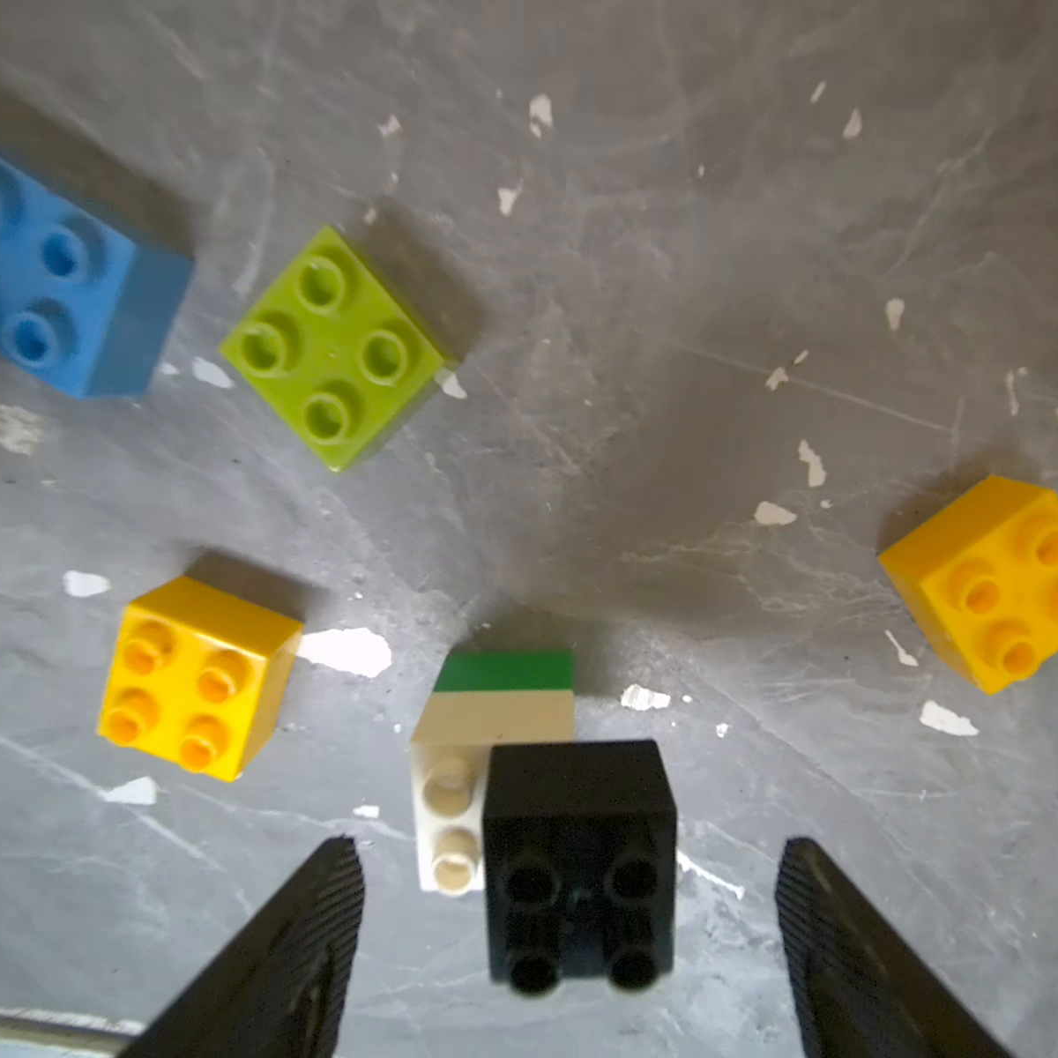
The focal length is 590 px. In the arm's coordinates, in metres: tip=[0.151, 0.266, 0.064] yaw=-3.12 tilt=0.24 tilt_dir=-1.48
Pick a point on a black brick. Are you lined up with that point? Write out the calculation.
Black brick: pixel (577, 807)
Going straight down, the gripper lands at: (561, 867)
Error right in the image ≈ 0.002 m
Error up in the image ≈ 0.011 m
Image right, in the arm's axes = (cos(yaw), sin(yaw)) = (cos(-3.12), sin(-3.12)) = (-1.000, -0.022)
Image up, in the arm's axes = (-sin(yaw), cos(yaw)) = (0.022, -1.000)
Move = error right · image right + error up · image up = 0.002 · (-1.000, -0.022) + 0.011 · (0.022, -1.000) = (-0.002, -0.011) m
Target = tip + move = (0.151, 0.266) + (-0.002, -0.011) = (0.149, 0.255) m
Distance to move = √((-0.002)² + (-0.011)²) = 0.011 m
Lined up (within 0.02 m)? 0.011 < 0.02, so yes
